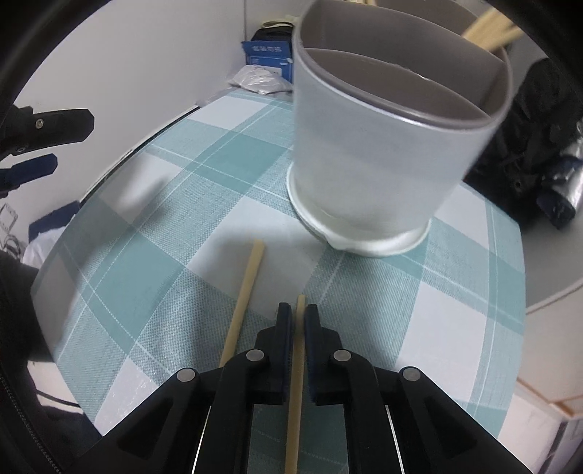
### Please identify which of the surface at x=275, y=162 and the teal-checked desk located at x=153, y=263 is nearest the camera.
the teal-checked desk located at x=153, y=263

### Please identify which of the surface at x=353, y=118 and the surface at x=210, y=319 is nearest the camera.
the surface at x=353, y=118

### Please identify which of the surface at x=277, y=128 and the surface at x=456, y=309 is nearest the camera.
the surface at x=456, y=309

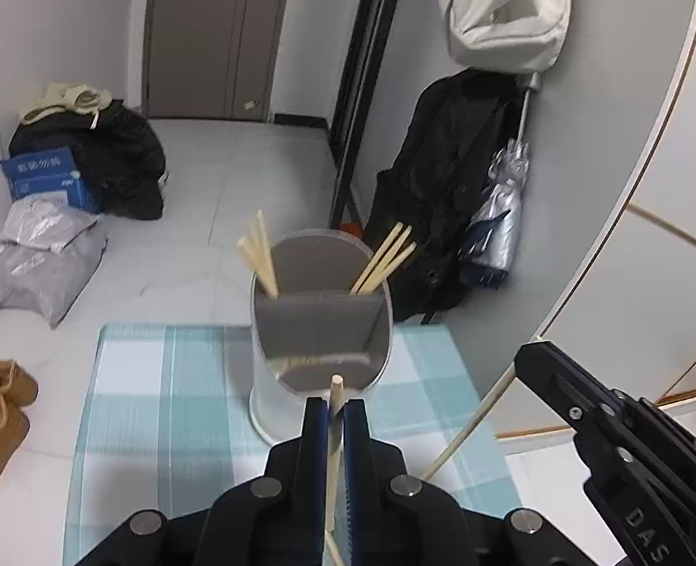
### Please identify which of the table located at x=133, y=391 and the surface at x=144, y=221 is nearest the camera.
the table located at x=133, y=391

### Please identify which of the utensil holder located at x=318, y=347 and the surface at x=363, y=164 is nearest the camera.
the utensil holder located at x=318, y=347

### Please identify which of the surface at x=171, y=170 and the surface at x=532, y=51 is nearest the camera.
the surface at x=532, y=51

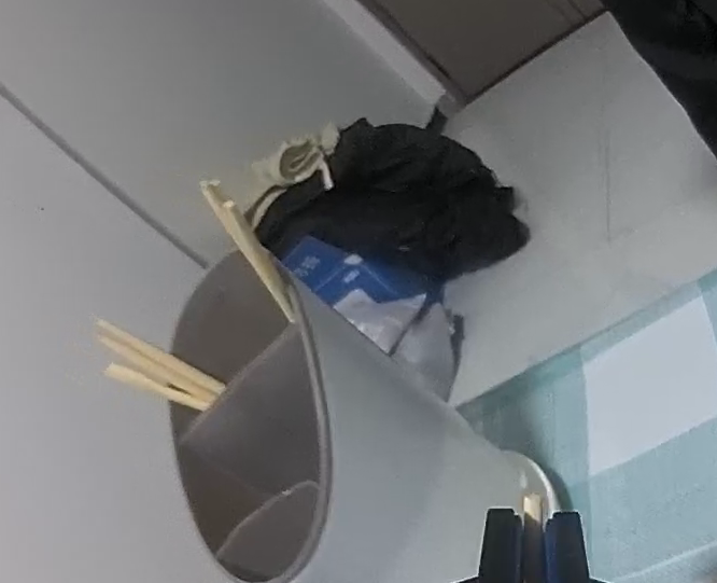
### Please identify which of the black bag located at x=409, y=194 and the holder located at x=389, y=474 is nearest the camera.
the holder

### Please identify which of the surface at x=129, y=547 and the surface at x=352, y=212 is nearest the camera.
the surface at x=129, y=547

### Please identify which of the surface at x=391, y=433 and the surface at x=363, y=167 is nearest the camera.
the surface at x=391, y=433

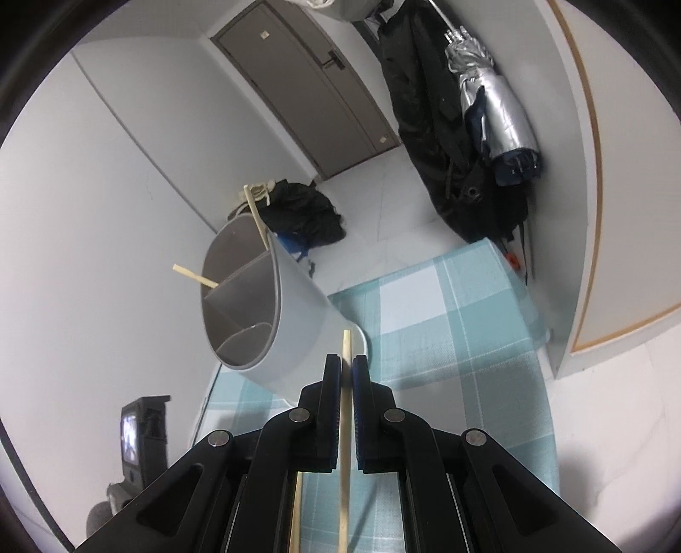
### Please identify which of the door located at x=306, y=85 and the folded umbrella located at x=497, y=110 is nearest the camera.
the folded umbrella

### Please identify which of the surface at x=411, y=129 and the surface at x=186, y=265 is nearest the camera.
the surface at x=411, y=129

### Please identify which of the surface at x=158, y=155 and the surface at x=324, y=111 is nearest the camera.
the surface at x=158, y=155

